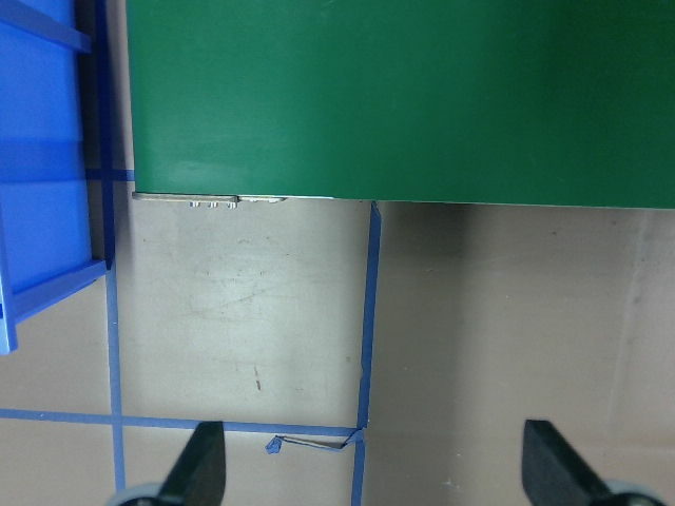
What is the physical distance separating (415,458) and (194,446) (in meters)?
0.40

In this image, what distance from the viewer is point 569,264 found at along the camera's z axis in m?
0.45

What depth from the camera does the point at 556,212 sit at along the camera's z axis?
0.44 meters

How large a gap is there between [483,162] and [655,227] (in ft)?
0.65

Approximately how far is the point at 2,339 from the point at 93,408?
0.629 ft

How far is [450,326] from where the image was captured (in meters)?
0.46

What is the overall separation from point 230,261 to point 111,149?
0.14 meters

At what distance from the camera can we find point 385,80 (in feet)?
1.14

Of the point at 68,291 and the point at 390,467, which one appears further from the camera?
the point at 390,467

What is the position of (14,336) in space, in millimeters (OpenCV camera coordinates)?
(-214, 54, 320)

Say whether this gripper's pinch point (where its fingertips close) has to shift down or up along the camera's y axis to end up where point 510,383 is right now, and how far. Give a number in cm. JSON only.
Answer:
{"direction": "down", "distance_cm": 6.5}

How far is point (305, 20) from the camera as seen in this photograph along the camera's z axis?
0.34 metres

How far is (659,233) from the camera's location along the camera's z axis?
1.439 ft

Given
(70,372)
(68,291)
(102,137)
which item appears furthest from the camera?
(70,372)

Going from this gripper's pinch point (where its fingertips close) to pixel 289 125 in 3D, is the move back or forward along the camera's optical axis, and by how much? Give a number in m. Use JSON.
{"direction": "forward", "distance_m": 0.195}

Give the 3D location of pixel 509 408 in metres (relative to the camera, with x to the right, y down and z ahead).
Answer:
(0.164, 0.149, 0.473)

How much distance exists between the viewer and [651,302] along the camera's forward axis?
0.45m

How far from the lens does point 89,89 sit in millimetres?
419

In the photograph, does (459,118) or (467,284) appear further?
(467,284)

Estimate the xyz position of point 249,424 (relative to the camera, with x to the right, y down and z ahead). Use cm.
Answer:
(-8.9, 16.6, 48.0)

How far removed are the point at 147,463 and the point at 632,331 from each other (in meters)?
0.49

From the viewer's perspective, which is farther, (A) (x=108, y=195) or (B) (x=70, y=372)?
(B) (x=70, y=372)

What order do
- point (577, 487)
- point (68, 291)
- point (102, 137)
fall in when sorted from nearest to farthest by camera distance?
point (577, 487) → point (68, 291) → point (102, 137)

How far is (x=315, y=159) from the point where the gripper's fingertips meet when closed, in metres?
0.24

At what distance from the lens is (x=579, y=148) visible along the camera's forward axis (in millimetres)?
356

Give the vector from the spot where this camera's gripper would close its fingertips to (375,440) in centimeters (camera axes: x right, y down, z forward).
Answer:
(2.3, 12.5, 32.2)

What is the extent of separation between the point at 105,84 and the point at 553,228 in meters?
0.41
